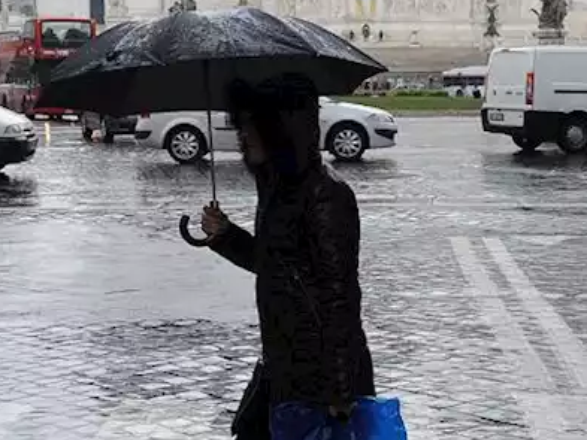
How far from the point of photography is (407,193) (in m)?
19.4

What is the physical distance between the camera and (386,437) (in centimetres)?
415

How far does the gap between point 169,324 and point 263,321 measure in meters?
5.75

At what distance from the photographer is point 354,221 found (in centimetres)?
419

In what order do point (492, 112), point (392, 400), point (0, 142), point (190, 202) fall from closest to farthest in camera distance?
point (392, 400) < point (190, 202) < point (0, 142) < point (492, 112)

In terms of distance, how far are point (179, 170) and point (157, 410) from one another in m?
16.3

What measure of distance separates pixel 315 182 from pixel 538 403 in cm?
366

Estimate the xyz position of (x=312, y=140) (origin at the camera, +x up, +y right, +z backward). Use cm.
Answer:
(21, 5, -422)

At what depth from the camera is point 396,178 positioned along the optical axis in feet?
71.3

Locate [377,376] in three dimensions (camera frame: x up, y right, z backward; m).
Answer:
(-0.83, 0.44, -8.35)

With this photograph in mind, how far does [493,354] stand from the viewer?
348 inches

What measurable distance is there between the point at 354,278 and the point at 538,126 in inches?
891

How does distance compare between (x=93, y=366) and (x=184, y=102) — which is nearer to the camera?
(x=184, y=102)

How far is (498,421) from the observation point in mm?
7156

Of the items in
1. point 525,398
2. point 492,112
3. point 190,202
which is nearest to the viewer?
point 525,398

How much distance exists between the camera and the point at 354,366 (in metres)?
4.18

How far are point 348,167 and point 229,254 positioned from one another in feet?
64.0

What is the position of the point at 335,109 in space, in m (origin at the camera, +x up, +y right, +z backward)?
(1.76, 0.67, -25.11)

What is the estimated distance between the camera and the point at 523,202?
18129 mm

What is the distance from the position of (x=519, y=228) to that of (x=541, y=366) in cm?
699

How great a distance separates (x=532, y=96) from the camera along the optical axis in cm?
2627

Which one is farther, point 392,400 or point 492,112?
point 492,112

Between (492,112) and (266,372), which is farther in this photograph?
(492,112)
